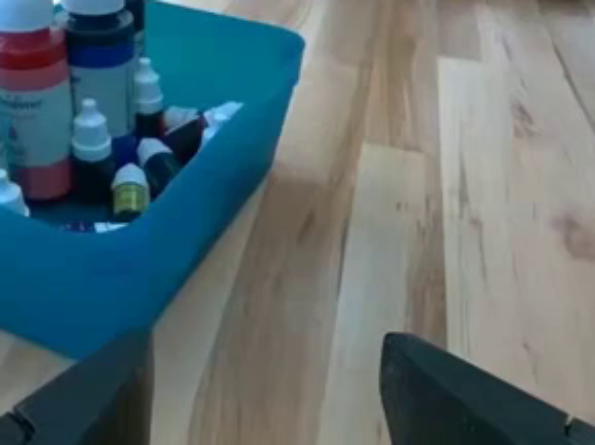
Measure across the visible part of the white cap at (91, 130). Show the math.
Physical size ≈ 2.7 cm
Opposite edges: (91, 99), (91, 161)
Apparent size = 161 − 99 = 62 px
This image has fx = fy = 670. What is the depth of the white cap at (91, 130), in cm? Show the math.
Distance from the camera = focal length × physical size / apparent size = 670 × 2.7 / 62 = 29.2 cm
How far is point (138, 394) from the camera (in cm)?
8.9
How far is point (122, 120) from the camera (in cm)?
30.5
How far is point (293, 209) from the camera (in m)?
0.322
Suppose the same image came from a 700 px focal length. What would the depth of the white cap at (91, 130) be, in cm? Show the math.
Distance from the camera = focal length × physical size / apparent size = 700 × 2.7 / 62 = 30.5 cm
